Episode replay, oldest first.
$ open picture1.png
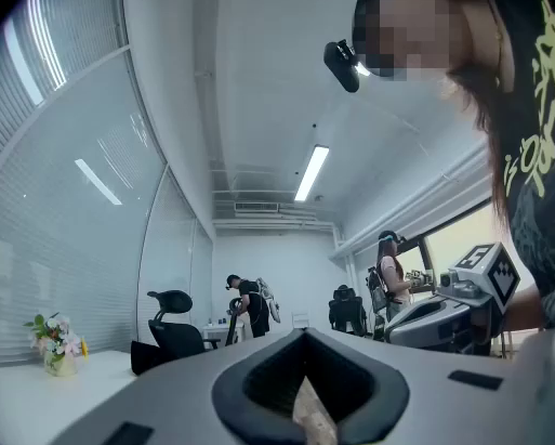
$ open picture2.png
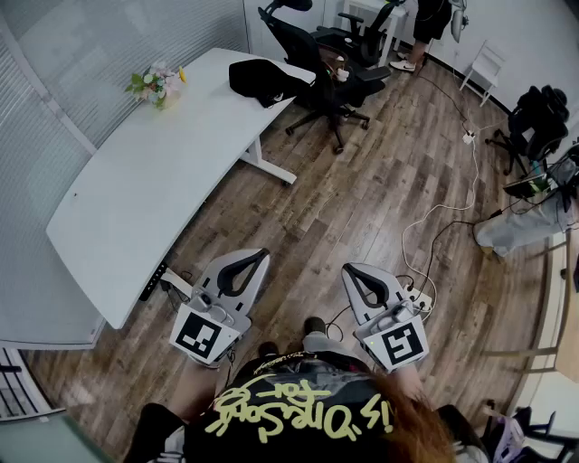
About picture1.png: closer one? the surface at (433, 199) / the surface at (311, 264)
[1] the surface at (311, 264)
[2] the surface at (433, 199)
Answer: 2
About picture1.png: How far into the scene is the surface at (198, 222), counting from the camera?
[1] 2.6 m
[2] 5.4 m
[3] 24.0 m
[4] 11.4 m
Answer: 1
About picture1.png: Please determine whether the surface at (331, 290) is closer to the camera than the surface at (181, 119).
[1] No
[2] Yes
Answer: 1
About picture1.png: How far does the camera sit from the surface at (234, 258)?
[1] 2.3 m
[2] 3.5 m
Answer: 2
